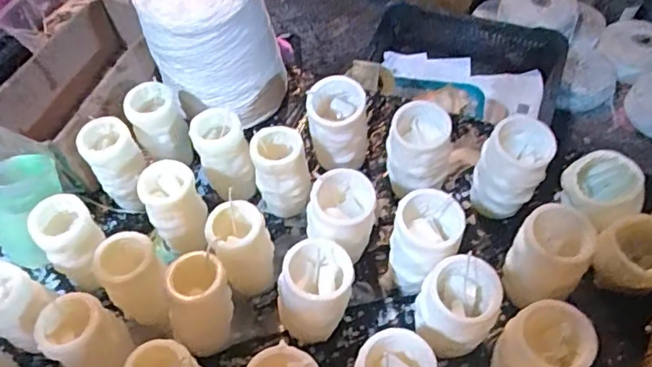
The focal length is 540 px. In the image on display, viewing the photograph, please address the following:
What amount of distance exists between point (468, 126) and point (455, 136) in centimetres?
1.9

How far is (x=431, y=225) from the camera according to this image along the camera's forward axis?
1.658ft

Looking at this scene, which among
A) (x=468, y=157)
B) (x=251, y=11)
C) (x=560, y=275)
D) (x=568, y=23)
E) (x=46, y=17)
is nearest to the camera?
(x=560, y=275)

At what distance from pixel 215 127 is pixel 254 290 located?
6.77 inches

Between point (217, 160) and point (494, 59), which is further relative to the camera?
point (494, 59)

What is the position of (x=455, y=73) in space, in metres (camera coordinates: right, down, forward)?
(0.382, -0.324, 1.592)

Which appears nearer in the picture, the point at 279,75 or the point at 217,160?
the point at 217,160

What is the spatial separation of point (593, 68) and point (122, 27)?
1.346 meters

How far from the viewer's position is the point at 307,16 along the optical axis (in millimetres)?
1837

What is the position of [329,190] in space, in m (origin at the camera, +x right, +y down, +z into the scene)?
(0.004, 0.007, 0.514)

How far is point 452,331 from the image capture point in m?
0.447

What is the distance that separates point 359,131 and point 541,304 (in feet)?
0.776

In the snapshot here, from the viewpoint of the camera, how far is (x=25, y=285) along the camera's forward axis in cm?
47.2

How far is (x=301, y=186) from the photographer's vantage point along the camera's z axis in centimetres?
54.8

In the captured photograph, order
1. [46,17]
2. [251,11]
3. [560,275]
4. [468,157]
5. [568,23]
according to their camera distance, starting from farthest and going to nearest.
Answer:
[568,23] → [46,17] → [468,157] → [251,11] → [560,275]

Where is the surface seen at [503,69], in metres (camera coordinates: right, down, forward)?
(0.504, -0.324, 1.539)

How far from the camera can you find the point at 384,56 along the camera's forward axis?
1611mm

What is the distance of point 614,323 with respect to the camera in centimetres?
53.4

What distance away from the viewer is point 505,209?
569 millimetres

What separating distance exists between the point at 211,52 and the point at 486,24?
44.87 inches

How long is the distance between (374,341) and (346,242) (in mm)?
109

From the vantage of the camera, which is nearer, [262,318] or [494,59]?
[262,318]

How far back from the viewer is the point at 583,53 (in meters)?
1.578
